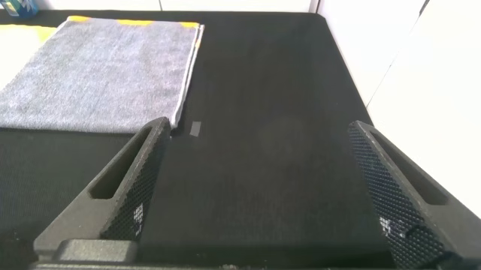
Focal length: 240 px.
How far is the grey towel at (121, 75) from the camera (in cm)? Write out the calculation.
Real size ≈ 32.5 cm
Endpoints: (21, 71), (189, 79)
Size in pixels = √((189 − 21)² + (79 − 71)²) = 168 px
Depth = focal length × real size / size in pixels = 240 × 32.5 / 168 = 46.4 cm
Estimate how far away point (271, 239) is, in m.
0.286
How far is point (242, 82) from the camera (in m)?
0.474
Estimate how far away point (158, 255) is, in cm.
27.4
